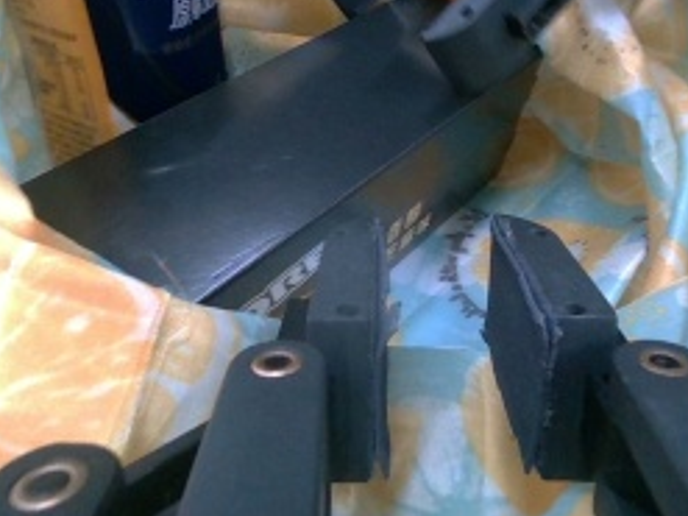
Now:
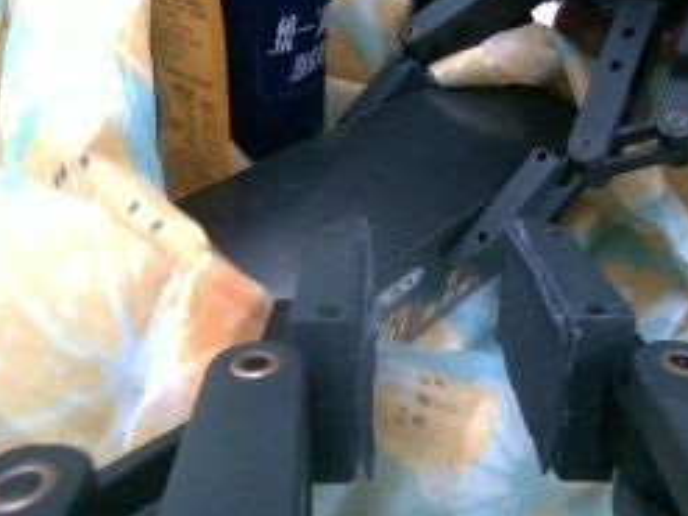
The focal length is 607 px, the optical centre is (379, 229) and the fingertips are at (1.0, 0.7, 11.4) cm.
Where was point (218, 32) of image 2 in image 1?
out of view
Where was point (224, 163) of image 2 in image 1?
[107, 128]
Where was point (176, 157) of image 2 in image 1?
[55, 126]
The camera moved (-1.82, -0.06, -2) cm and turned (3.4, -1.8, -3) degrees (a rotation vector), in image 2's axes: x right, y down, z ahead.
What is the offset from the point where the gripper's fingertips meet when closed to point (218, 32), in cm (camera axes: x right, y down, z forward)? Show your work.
Match in image 1: out of view, so can't triangulate
Depth by eye ≈ 15.0 cm
Right of the camera = (x − centre x) × depth / focal length = (218 − 379) × 15.0 / 607 = -4.0 cm
Down from the camera = (y − centre y) × depth / focal length = (32 − 229) × 15.0 / 607 = -4.9 cm
From the fingertips = (right, down, depth) − fingertips = (-4.0, -4.9, 15.0) − (1.0, 0.7, 11.4) = (-5.0, -5.6, 3.6) cm
Between the fingers? no
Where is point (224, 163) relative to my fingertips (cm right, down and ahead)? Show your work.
Match in image 1: (107, 128)
Lens distortion: small
With the camera's turn undone = (107, 128) rotated by (-3.4, 1.8, 3) degrees = (136, 153)
Disparity in x = 136 − 224 = -88 px
Pixels from centre = 136 − 379 = -243 px
Depth = (focal length × move right − pixels from centre × move ahead) / disparity = (607 × (-1.82) − (-243) × (-2)) / (-88) = (-1104.74 − 486) / (-88) = -1590.74 / (-88) = 18.1 cm
Right of the camera = (x − centre x) × depth / focal length = (224 − 379) × 18.1 / 607 = -4.6 cm
Down from the camera = (y − centre y) × depth / focal length = (163 − 229) × 18.1 / 607 = -2.0 cm
From the fingertips = (right, down, depth) − fingertips = (-4.6, -2.0, 18.1) − (1.0, 0.7, 11.4) = (-5.6, -2.7, 6.7) cm
Between the fingers? no
